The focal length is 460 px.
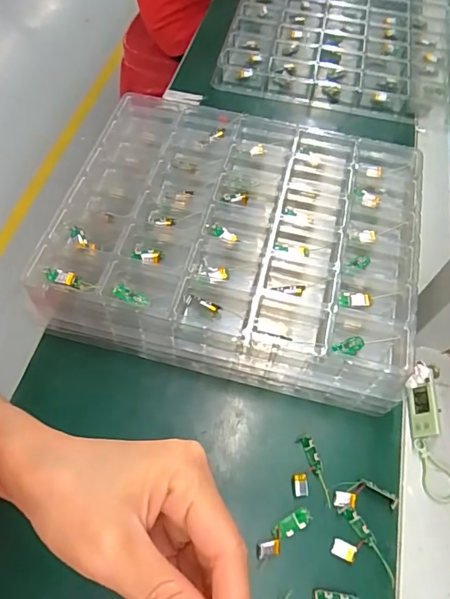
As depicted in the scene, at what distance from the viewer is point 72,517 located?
0.180 meters

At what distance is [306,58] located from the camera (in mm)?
573

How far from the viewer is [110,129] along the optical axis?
429mm

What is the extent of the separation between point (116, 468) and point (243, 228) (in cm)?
25.2

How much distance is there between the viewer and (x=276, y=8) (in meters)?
0.627

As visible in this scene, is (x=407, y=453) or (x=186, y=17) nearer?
(x=407, y=453)

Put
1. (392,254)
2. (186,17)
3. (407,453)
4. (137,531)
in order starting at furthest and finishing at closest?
1. (186,17)
2. (392,254)
3. (407,453)
4. (137,531)

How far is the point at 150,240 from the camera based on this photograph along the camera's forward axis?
384mm

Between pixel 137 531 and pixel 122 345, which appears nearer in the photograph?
pixel 137 531

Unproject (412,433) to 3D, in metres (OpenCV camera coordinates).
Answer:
(0.146, 0.104, 0.355)

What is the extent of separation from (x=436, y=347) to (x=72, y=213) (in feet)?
1.074

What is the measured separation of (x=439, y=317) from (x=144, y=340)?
23.1 centimetres

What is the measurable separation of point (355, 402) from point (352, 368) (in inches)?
1.77

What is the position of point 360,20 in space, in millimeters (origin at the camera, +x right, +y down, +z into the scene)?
(181, -374, 612)

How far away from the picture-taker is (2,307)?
1326 millimetres

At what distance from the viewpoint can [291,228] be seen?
1.290 feet

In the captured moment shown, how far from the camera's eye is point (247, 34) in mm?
591

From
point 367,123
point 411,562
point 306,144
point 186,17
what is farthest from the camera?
point 186,17

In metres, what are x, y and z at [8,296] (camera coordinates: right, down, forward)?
(-0.626, -0.008, 1.323)

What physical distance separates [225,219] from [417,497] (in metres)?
0.264

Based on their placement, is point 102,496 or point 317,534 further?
point 317,534

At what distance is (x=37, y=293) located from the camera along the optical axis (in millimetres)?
345

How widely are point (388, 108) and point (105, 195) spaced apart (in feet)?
1.167
